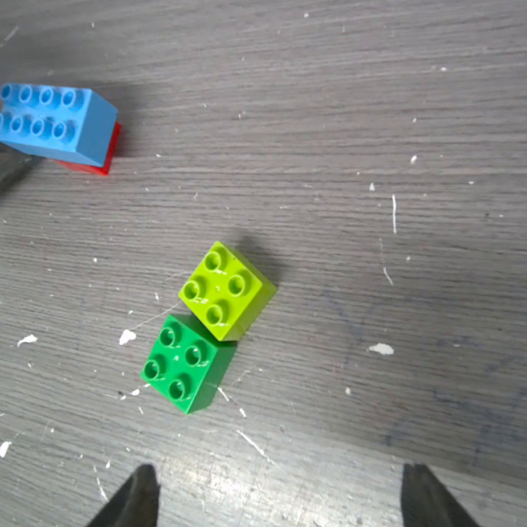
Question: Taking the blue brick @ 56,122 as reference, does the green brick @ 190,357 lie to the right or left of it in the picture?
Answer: right

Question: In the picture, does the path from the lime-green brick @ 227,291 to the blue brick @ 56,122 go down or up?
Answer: up

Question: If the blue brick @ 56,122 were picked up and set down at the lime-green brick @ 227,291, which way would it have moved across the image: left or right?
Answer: right

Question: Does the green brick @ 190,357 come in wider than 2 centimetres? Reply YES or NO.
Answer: YES

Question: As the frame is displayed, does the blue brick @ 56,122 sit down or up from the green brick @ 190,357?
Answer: up

